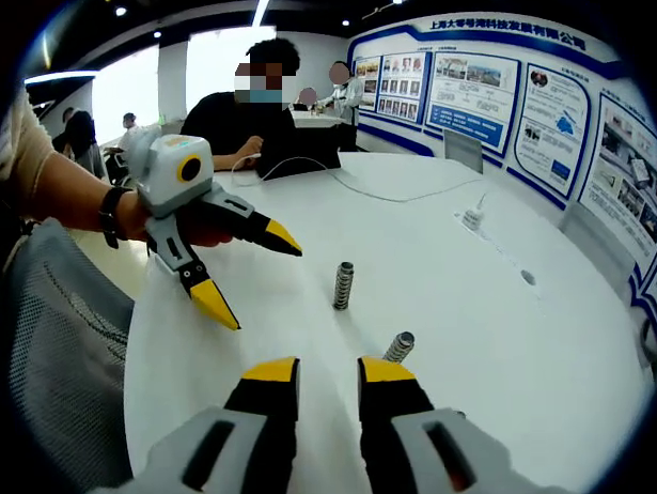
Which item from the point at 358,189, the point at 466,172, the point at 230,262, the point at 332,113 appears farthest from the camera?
the point at 332,113

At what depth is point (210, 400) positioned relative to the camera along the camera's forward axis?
0.453 ft

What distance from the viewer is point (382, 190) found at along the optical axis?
498mm

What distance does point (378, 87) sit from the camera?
293.2 centimetres

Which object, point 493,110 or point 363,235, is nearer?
point 363,235

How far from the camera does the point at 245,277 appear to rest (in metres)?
0.26

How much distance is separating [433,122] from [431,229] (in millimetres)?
2612

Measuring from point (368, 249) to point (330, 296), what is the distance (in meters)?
0.10

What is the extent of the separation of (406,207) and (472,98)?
227.9 centimetres

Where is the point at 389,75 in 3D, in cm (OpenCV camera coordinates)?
(92.0, -261.8, 260.7)

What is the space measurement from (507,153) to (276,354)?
92.64 inches

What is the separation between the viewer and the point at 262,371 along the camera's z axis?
0.08m

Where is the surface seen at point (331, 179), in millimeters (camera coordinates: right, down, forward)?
(8, -165, 532)

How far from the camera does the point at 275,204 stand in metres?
0.41

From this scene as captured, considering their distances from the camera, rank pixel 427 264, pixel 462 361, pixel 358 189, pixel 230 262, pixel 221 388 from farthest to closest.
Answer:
pixel 358 189, pixel 427 264, pixel 230 262, pixel 462 361, pixel 221 388

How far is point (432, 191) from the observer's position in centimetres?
53.7

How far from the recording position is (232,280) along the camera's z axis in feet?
0.83

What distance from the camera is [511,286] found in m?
0.27

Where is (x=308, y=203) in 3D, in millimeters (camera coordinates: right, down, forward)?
(-38, -82, 420)

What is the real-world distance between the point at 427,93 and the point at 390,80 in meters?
0.85

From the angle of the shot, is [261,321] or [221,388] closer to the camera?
[221,388]

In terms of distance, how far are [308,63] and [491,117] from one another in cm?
344.0

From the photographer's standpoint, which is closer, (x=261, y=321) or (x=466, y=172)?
(x=261, y=321)
